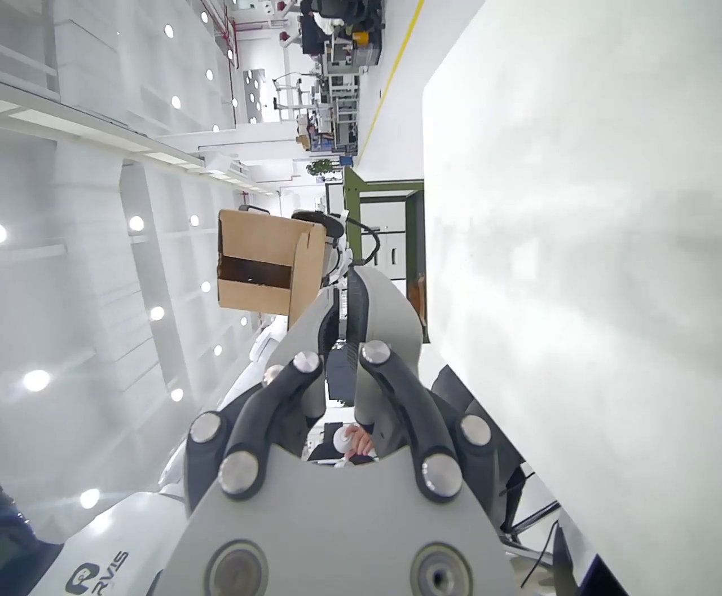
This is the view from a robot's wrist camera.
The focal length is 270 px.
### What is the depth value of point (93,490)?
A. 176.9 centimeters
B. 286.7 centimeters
B

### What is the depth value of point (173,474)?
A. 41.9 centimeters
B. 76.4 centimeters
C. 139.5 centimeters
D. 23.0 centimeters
A

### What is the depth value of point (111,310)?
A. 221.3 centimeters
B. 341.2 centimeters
B

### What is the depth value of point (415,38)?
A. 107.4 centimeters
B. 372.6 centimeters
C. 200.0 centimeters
C

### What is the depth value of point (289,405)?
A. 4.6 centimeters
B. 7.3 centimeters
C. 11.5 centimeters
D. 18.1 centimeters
B

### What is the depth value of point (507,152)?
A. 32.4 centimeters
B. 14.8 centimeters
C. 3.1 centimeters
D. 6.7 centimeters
A

